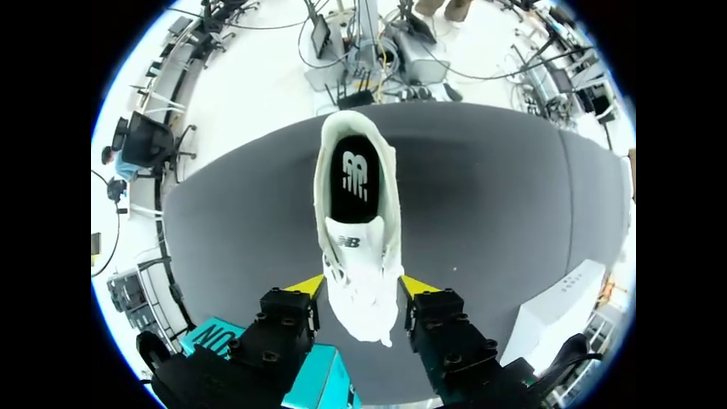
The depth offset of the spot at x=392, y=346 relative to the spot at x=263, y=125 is -80 centimetres.
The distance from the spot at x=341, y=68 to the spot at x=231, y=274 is 98 centimetres.
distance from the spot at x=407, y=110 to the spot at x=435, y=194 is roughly 14 centimetres
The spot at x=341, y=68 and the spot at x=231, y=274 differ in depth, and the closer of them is the spot at x=231, y=274.
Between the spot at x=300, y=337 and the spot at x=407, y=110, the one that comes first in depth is the spot at x=300, y=337.
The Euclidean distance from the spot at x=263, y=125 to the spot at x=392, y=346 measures 141 centimetres.
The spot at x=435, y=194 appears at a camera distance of 24 centimetres.
